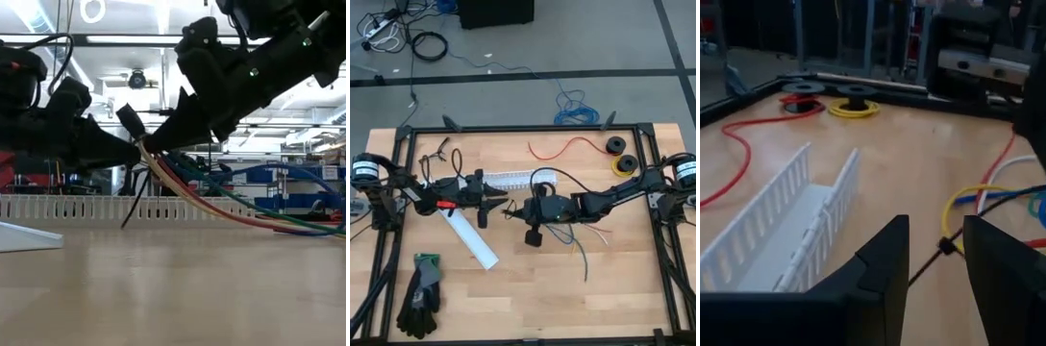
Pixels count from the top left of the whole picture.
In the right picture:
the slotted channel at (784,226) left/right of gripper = left
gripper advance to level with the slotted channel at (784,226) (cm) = 12.6
